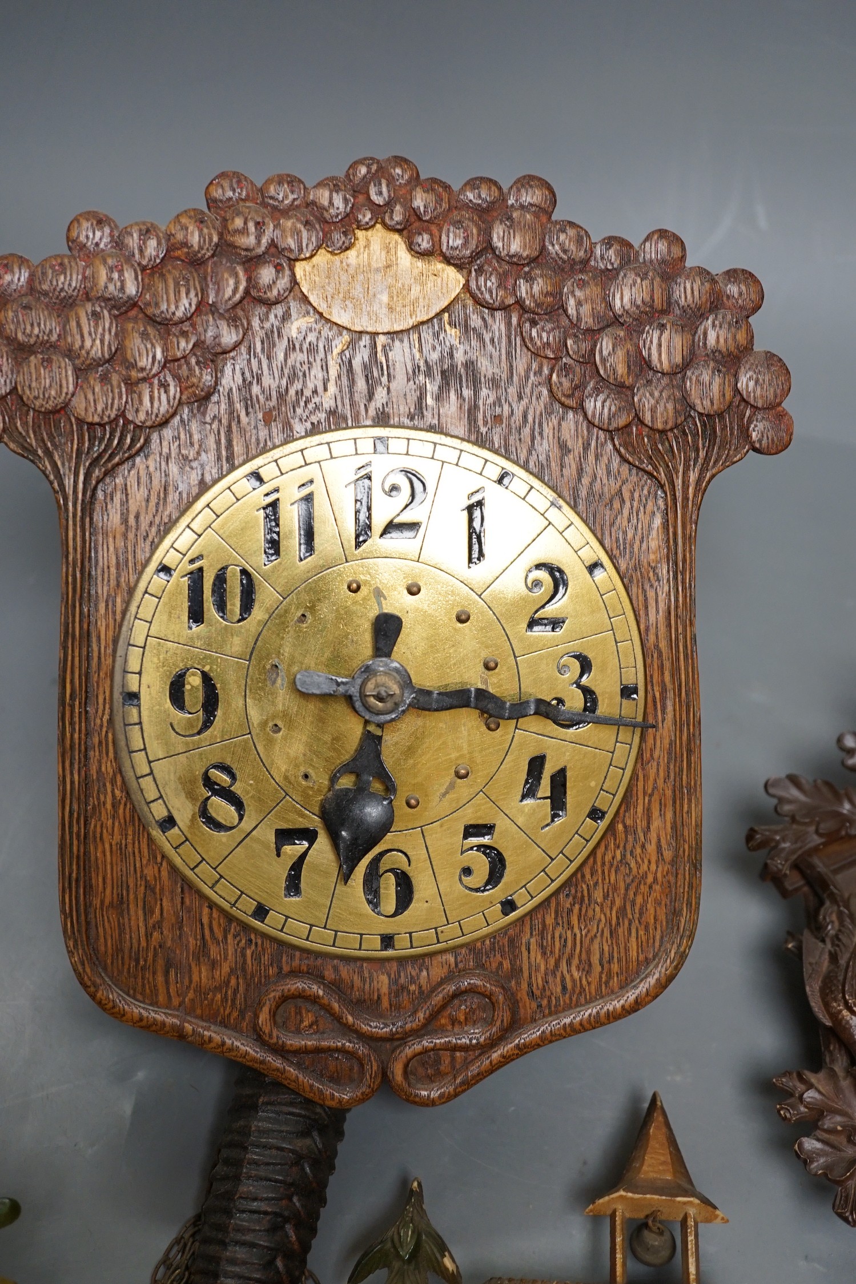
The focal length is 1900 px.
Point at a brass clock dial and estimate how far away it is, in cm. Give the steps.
Pixel: (380, 693)
Edges: (145, 821), (611, 563)
Size in the image = √((611 − 145)² + (821 − 563)²) = 533 px
Real size ≈ 17.9 cm
Depth = focal length × real size / size in the image = 1900 × 17.9 / 533 = 63.8 cm
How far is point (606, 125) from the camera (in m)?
0.797
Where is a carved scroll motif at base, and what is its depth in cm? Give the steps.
Pixel: (384, 1042)
Edges: (263, 1039), (507, 1029)
Size in the image = √((507 − 263)² + (1039 − 1029)²) = 244 px
Real size ≈ 8.3 cm
Depth = focal length × real size / size in the image = 1900 × 8.3 / 244 = 64.6 cm
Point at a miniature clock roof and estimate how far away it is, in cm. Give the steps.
Pixel: (657, 1176)
Edges: (654, 1094), (665, 1220)
Size in the image = √((665 − 654)² + (1220 − 1094)²) = 126 px
Real size ≈ 4.7 cm
Depth = focal length × real size / size in the image = 1900 × 4.7 / 126 = 70.9 cm
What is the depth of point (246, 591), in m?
0.634
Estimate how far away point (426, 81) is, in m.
0.794
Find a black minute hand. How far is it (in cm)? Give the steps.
Pixel: (512, 708)
Edges: (412, 697), (654, 723)
Size in the image = √((654 − 412)² + (723 − 697)²) = 243 px
Real size ≈ 8.0 cm
Depth = focal length × real size / size in the image = 1900 × 8.0 / 243 = 62.6 cm
